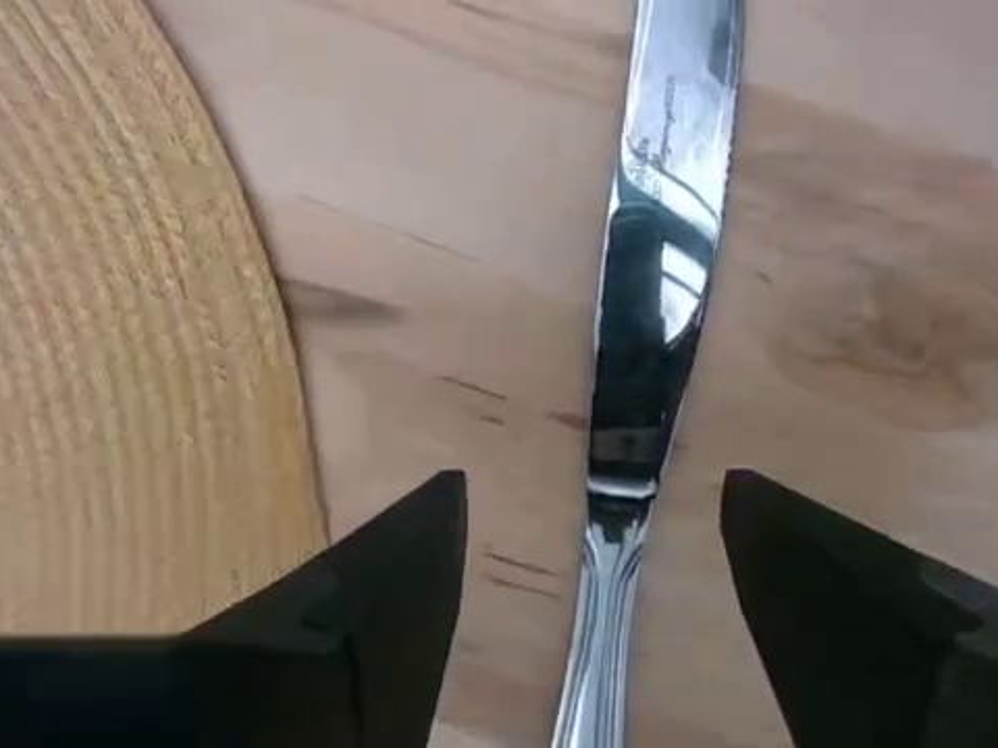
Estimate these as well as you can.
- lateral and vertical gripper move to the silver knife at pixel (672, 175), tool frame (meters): right by 0.014, then up by 0.048
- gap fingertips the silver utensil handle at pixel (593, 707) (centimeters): 5.3
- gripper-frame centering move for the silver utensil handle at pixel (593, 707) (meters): right by 0.002, then down by 0.053
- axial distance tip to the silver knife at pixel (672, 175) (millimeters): 25
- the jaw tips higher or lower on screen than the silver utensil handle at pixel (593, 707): higher
